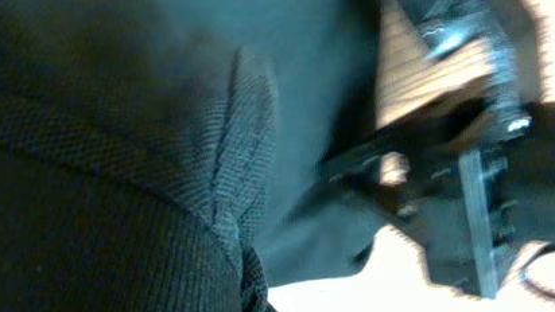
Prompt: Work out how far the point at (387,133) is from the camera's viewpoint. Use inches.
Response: Looks like 8.4in.

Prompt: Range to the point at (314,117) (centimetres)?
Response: I'd say 24.7cm.

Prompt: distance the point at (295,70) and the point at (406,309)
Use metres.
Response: approx 0.211m

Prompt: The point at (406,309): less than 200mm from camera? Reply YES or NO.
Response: NO

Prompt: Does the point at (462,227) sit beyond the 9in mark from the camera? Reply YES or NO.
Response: NO

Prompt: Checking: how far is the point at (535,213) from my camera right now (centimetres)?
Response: Roughly 16.3cm.

